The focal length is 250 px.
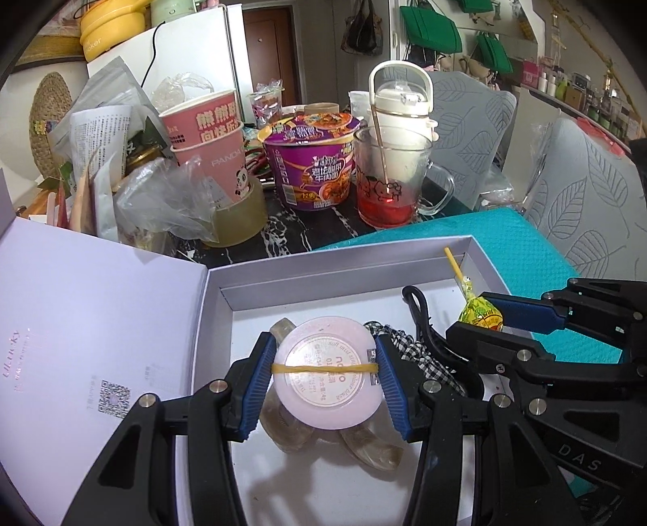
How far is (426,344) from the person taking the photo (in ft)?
0.534

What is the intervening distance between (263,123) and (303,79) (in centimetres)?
312.2

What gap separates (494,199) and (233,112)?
1484 mm

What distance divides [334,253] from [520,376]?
0.142 metres

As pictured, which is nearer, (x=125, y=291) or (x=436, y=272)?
(x=125, y=291)

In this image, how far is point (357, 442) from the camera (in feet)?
0.369

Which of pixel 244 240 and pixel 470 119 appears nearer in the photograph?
pixel 244 240

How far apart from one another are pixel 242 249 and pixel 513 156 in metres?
1.640

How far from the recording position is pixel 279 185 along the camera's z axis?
0.308 meters

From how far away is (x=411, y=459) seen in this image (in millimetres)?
124

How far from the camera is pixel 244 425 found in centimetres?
6.5

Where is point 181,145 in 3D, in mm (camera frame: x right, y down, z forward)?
(-138, -127, 192)

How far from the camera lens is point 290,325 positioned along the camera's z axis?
0.548 feet

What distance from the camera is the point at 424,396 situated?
7.1 cm

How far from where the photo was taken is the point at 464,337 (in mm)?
104

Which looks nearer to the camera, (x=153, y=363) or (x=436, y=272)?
(x=153, y=363)

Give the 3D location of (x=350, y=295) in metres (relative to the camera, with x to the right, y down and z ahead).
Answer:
(0.025, 0.019, 0.213)

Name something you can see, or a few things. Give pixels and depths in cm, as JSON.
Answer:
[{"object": "pink round compact", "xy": [328, 372], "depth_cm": 10.3}, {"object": "open lavender box", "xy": [344, 267], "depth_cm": 18.9}]
